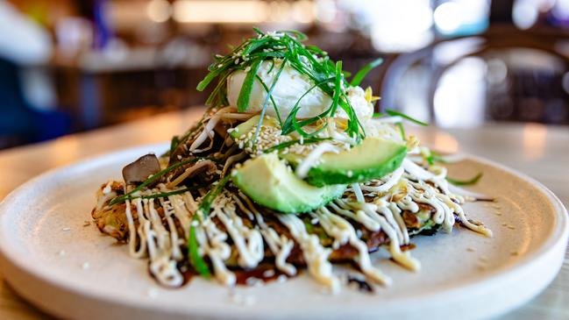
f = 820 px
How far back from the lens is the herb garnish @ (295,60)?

0.384m

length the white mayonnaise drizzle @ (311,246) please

0.147m

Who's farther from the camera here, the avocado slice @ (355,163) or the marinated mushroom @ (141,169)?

The marinated mushroom

